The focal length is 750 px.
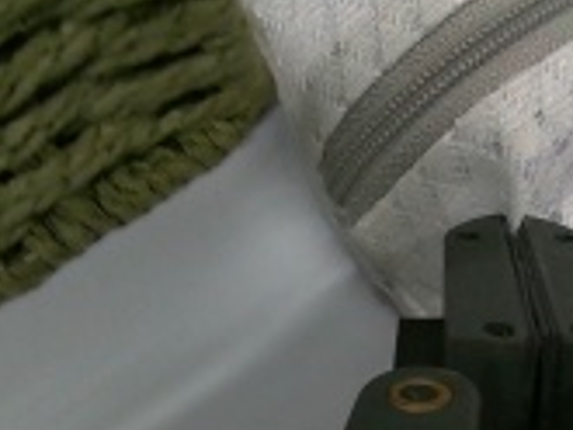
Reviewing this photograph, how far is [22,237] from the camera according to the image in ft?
0.393

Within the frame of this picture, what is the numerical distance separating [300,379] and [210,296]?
1.9 cm

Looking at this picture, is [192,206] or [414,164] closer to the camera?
[414,164]

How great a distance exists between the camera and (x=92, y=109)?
105mm

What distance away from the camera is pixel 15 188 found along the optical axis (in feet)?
0.357

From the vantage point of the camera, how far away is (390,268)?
10.7 cm

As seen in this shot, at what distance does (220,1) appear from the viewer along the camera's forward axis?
0.095 metres

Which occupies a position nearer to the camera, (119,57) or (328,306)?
(119,57)

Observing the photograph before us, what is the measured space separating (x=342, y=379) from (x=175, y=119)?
0.045m

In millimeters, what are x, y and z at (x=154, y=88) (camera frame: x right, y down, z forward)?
(-16, -16, 106)

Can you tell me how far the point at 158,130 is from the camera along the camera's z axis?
116 millimetres

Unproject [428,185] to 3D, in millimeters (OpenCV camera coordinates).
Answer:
(20, -4, 105)

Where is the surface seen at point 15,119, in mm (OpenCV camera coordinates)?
(-31, -11, 100)

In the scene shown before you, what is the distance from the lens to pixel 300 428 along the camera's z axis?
0.374 ft

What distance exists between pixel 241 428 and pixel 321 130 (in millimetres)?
46

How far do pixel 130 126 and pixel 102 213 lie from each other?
15 millimetres

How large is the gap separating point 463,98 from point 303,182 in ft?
0.103

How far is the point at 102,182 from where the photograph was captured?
120mm

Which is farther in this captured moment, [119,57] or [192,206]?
[192,206]

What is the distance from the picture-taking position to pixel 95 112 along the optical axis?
106mm
